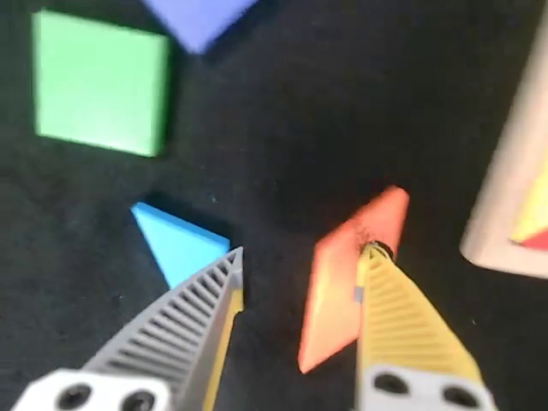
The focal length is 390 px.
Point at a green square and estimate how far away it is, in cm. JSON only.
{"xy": [99, 72], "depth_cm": 10.9}
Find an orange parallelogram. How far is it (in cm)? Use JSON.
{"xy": [331, 312], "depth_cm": 14.0}
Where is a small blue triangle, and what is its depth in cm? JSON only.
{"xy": [183, 247], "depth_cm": 12.8}
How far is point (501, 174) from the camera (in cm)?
12.6
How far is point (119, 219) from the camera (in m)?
0.132
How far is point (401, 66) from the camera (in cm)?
11.8
